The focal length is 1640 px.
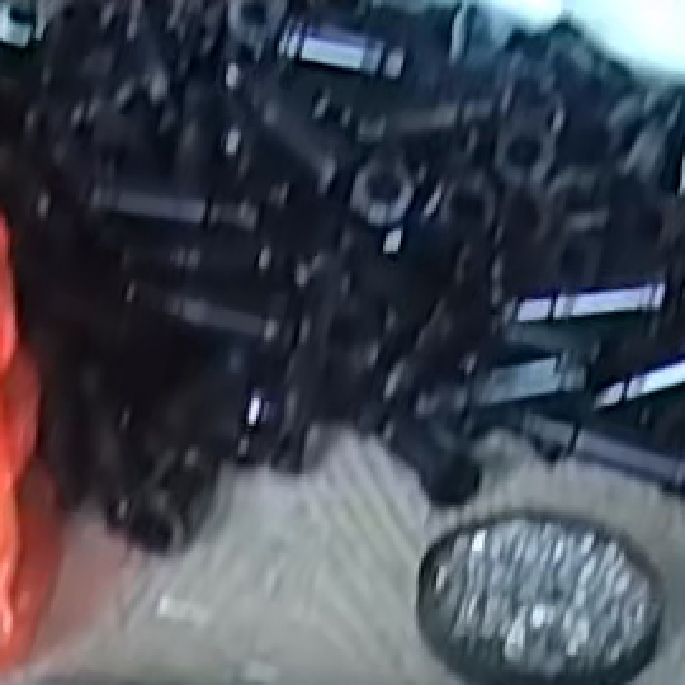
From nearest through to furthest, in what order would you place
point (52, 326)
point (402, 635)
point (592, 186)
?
1. point (402, 635)
2. point (52, 326)
3. point (592, 186)

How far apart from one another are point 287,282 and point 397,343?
0.051 m

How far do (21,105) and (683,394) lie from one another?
1.084 ft

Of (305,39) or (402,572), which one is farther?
(305,39)

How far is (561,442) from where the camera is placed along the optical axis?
0.649 meters

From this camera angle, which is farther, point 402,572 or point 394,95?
point 394,95

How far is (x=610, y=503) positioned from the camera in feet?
2.107

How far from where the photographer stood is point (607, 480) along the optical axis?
0.646m

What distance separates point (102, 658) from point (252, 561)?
2.89 inches

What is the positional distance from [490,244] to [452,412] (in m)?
0.073

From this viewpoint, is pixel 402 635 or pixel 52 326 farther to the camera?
pixel 52 326

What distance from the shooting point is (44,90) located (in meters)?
0.759

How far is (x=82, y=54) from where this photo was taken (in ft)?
2.497

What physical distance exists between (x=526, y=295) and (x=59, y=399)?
0.191 meters

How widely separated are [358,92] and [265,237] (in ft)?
0.309

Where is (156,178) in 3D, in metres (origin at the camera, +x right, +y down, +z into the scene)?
(-0.077, -0.067, 0.684)

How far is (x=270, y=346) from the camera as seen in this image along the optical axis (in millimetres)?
656

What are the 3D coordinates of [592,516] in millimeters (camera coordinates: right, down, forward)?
(99, 69, 642)

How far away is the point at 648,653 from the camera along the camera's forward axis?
21.94 inches

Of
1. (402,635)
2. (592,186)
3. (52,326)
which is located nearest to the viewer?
(402,635)

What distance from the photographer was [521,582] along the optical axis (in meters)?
0.580

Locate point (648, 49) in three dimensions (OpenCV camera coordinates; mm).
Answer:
(158, -151, 843)

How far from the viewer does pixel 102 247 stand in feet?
2.113
